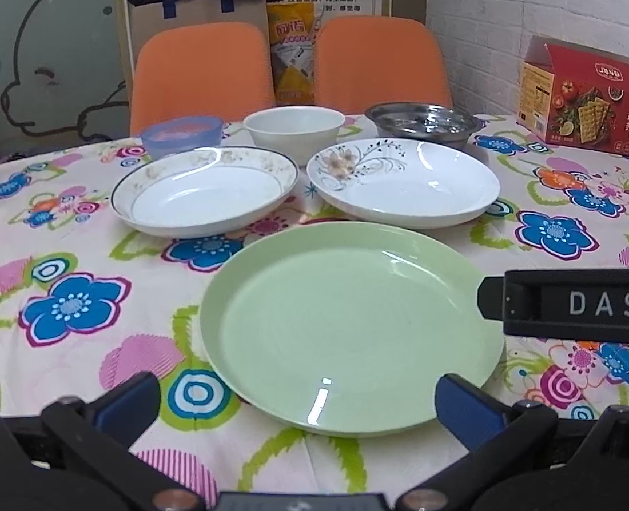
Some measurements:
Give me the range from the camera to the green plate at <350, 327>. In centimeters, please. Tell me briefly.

Estimated at 25.7 cm.

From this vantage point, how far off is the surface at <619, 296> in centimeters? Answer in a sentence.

The camera is 8.6 cm from the surface at <619, 296>.

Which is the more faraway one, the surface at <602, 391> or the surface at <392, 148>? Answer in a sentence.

It's the surface at <392, 148>.

